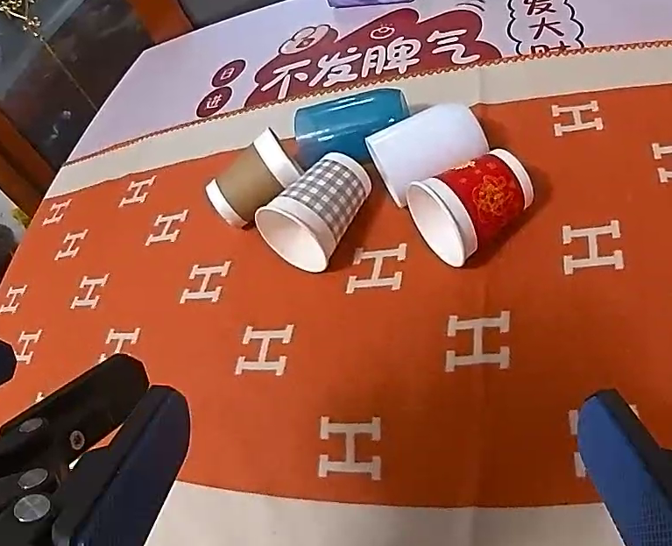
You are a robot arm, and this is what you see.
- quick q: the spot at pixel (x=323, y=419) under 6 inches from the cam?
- No
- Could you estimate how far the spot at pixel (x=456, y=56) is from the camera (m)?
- About 0.581 meters
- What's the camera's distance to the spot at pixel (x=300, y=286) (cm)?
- About 47.2 centimeters
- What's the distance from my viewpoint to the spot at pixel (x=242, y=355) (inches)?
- About 17.8 inches
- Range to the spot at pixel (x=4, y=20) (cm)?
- About 100.0 centimeters
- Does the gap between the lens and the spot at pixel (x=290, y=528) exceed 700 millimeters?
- No
